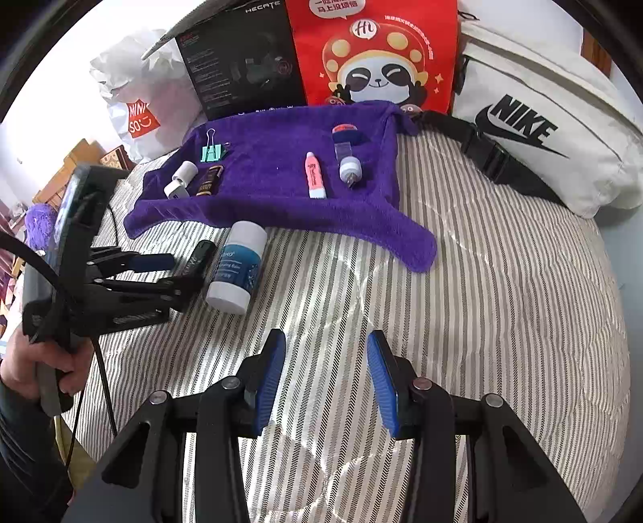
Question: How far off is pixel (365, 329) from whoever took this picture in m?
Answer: Roughly 0.179m

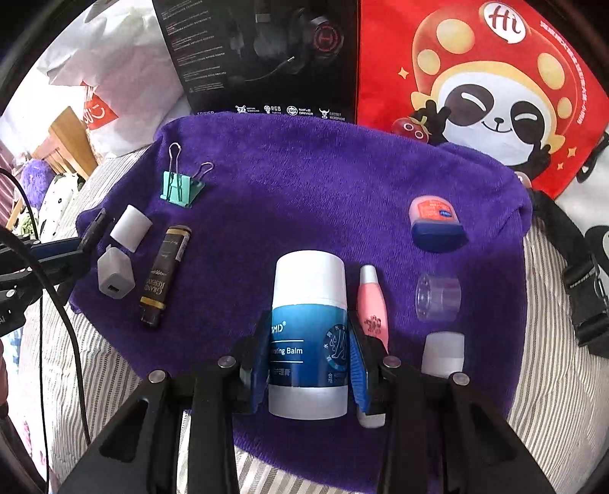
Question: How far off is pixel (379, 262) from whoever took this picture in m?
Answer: Roughly 0.140m

